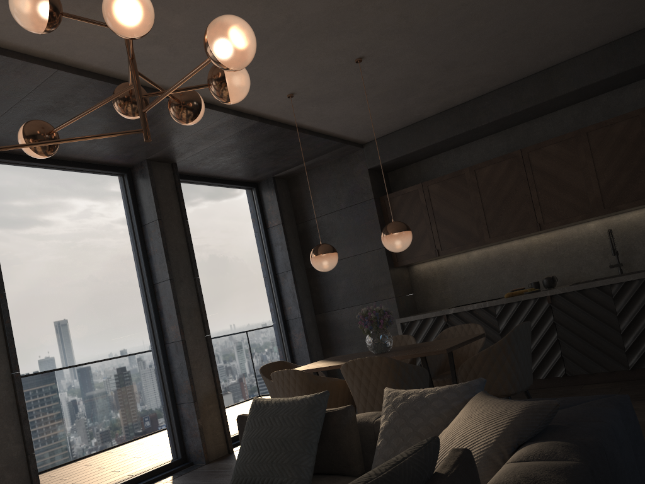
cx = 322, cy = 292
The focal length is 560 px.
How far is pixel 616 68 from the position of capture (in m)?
5.04

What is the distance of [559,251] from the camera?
19.3 ft

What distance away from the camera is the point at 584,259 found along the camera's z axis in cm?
577

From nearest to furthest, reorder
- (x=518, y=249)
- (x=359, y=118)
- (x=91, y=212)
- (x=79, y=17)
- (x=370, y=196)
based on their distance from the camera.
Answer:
(x=79, y=17)
(x=91, y=212)
(x=359, y=118)
(x=518, y=249)
(x=370, y=196)

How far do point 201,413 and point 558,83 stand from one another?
184 inches

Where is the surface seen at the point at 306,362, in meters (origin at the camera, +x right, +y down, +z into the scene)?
(-0.20, 0.86, 6.92)

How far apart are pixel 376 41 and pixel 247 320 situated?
138 inches

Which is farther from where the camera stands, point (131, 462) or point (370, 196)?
point (370, 196)

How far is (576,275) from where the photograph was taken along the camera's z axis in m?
5.82

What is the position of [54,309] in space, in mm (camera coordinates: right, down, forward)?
(-2268, 136, 4707)

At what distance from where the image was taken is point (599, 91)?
17.8ft

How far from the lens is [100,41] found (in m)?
3.39

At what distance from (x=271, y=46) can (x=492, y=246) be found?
354 centimetres

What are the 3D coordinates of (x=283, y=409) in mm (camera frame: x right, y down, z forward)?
(-199, 589, 2817)

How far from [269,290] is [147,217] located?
1962mm

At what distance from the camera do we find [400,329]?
639cm

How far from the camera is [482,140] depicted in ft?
20.6

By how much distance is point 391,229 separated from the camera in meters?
4.18

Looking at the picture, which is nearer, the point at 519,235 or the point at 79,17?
the point at 79,17

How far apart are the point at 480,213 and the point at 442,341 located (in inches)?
86.1

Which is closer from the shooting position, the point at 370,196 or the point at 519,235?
the point at 519,235

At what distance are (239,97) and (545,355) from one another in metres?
4.23

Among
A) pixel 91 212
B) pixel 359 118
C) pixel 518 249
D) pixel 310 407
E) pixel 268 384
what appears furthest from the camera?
pixel 518 249
